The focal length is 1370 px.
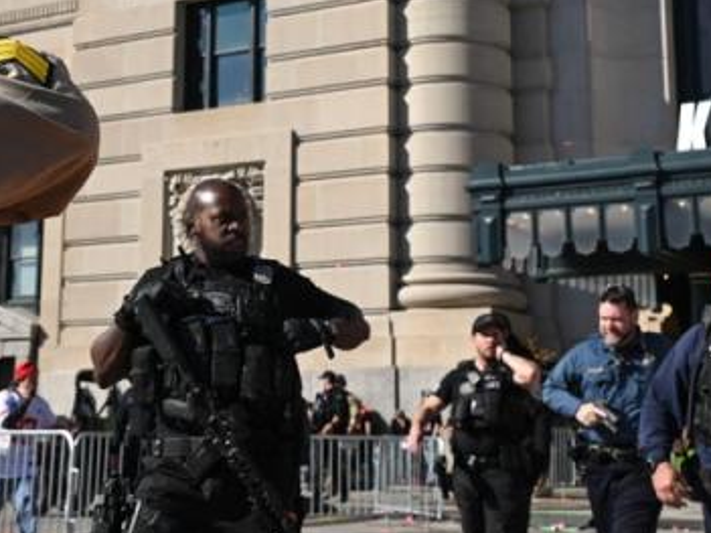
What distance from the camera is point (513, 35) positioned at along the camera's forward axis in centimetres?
2246

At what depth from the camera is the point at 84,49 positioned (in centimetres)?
2492

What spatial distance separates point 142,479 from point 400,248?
1700 centimetres

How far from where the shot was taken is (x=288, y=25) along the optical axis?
22.8 metres

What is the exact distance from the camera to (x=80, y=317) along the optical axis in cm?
2420

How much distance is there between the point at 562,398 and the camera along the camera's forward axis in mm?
8470

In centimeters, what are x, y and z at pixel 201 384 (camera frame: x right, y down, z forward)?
(-56, 42, 494)

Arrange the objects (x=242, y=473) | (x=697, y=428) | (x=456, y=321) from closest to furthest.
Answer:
(x=242, y=473), (x=697, y=428), (x=456, y=321)

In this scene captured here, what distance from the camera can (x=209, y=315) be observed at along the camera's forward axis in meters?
5.09

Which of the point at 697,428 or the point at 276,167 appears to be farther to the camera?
the point at 276,167

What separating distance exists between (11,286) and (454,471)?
795 inches

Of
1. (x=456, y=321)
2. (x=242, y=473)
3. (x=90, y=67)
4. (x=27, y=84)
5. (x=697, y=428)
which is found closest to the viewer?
(x=27, y=84)

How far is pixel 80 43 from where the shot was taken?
24.9m

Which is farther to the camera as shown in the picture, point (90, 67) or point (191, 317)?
point (90, 67)

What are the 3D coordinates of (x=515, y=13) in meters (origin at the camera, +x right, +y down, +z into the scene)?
(2.57, -4.12, 22.49)

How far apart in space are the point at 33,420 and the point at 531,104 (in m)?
10.7

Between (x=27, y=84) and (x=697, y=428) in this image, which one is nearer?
(x=27, y=84)

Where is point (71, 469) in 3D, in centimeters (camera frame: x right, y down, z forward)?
(-261, 186, 1248)

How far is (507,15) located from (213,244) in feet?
58.6

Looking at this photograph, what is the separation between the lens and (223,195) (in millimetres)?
5178

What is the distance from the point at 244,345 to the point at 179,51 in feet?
64.1

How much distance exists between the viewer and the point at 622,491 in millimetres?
7733

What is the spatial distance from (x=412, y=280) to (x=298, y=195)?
2.55 metres
